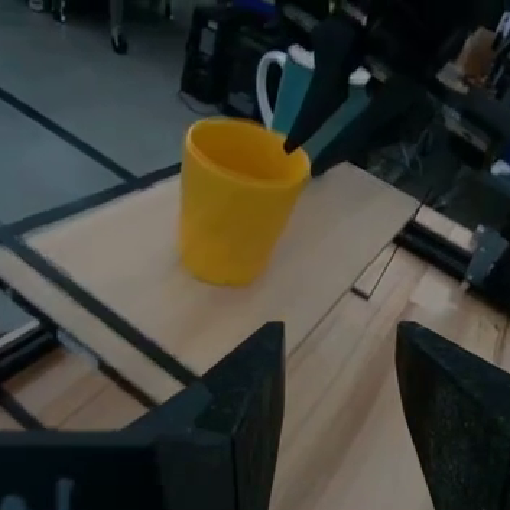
The position of the handle near x=276, y=57, relative to the pale teal-white mug near x=298, y=74 in the camera's left/right, up/down and forward/back directions, is 2 centimetres to the left, 4 centimetres up and 5 centimetres forward.
Against the orange-yellow mug near x=224, y=189, in depth from the camera, the pale teal-white mug near x=298, y=74 is farther.
the on-screen vertical direction for getting the pale teal-white mug near x=298, y=74 to the orange-yellow mug near x=224, y=189 is down
